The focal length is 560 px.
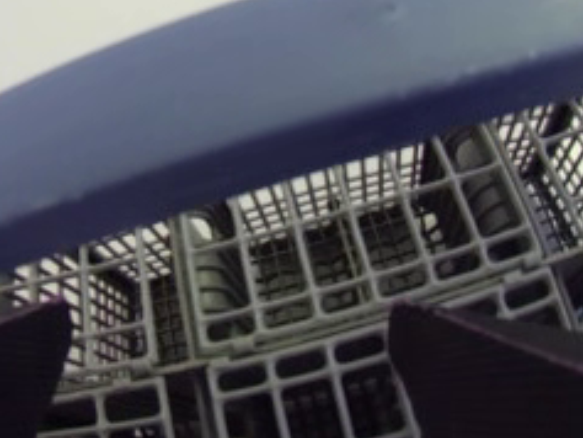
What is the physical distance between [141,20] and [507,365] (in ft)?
1.128

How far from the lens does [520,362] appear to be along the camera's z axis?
6.7 cm

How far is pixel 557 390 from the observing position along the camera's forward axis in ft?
0.192

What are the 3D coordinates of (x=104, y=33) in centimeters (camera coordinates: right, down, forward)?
(-12.7, -12.7, 35.0)

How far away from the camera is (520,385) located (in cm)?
6.6

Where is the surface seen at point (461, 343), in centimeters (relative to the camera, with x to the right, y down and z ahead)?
(2.7, 1.9, 8.3)

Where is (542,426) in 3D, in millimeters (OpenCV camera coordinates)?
(31, 26, 61)

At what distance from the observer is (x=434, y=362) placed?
0.301 ft

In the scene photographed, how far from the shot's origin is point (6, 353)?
0.252 feet

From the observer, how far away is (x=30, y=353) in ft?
0.281

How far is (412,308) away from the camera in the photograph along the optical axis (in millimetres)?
102

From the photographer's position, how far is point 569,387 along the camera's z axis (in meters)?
0.056

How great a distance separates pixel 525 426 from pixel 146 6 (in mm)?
362

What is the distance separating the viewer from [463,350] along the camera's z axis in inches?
3.24
